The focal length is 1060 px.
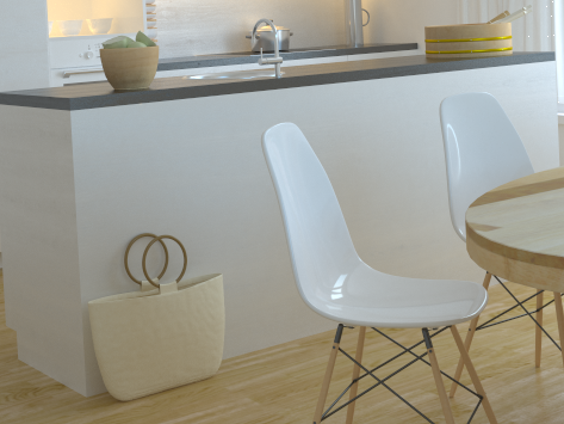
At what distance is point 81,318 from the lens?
11.1 ft

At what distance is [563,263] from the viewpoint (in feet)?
6.38

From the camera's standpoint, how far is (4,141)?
3.68 m

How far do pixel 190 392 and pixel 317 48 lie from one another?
3615 mm

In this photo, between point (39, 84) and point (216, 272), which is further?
point (39, 84)

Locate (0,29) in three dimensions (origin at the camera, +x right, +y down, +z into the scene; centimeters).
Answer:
(-136, -87, 494)

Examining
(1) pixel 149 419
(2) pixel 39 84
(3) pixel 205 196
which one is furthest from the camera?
(2) pixel 39 84

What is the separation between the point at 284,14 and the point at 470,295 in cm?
437

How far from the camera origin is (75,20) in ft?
17.9

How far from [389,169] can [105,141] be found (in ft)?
4.16

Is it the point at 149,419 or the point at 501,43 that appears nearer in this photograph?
the point at 149,419

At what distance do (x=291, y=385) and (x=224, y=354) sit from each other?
352 mm

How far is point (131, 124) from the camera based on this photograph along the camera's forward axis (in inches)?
134

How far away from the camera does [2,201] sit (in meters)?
3.75

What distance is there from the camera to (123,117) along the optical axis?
338 cm

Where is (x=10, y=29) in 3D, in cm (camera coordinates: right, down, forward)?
(-132, -87, 497)

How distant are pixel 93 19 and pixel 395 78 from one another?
211 cm

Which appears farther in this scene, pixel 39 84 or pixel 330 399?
pixel 39 84

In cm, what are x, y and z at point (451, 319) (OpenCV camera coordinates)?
(37, 23, 245)

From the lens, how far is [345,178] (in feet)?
13.2

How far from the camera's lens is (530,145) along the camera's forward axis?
15.3 ft

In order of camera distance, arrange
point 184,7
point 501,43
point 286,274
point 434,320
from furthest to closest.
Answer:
point 184,7 → point 501,43 → point 286,274 → point 434,320

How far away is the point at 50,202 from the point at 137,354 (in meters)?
0.57
